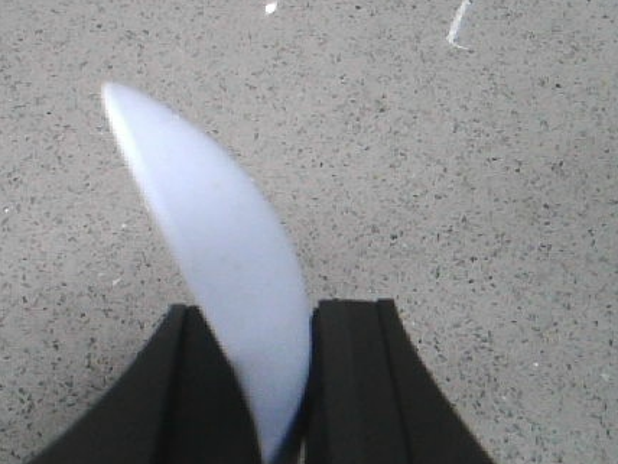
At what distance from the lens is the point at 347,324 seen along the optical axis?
4.30 inches

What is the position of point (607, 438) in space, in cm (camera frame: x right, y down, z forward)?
(12.7, 8.8, 32.2)

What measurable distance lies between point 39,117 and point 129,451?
31.2cm

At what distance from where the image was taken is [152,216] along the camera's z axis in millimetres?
341

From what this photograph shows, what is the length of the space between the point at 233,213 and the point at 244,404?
2.6 cm

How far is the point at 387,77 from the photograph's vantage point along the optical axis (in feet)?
1.256

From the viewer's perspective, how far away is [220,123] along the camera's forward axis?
363 mm

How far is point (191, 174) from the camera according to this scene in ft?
0.328

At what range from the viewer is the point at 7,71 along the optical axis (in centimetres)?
36.3

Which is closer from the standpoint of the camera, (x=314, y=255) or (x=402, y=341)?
(x=402, y=341)

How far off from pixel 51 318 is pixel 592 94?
299 mm

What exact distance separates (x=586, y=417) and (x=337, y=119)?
0.180 m

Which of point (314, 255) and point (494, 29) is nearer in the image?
point (314, 255)

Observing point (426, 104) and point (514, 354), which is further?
point (426, 104)

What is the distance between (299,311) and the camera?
0.347 ft

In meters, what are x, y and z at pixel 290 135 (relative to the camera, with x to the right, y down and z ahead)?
(-0.009, -0.050, 0.364)

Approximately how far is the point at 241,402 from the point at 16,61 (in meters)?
0.327

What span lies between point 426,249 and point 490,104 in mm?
93

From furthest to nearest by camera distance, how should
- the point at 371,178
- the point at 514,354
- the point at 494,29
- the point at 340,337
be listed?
the point at 494,29, the point at 371,178, the point at 514,354, the point at 340,337

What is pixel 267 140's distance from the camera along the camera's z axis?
0.362 meters

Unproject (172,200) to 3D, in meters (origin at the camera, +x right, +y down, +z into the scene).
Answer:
(-0.019, -0.004, 0.097)

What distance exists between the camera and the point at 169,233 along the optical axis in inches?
3.85

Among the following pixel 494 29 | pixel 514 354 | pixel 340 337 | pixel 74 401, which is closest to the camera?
pixel 340 337
